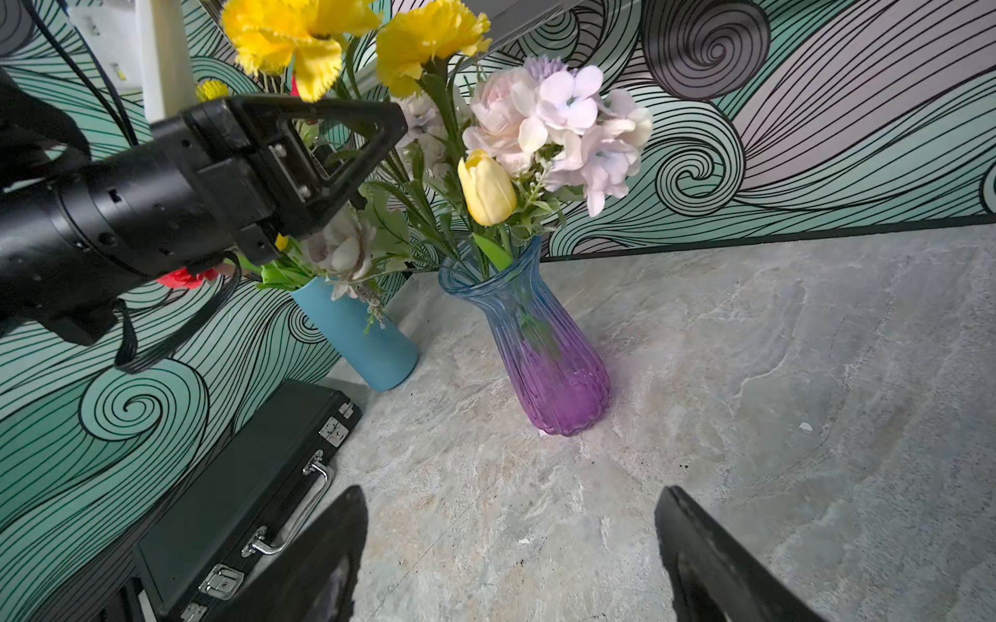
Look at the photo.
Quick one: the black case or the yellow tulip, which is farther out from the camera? The black case
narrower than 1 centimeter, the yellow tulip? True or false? False
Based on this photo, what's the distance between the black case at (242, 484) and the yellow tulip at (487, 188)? 55.3 centimeters
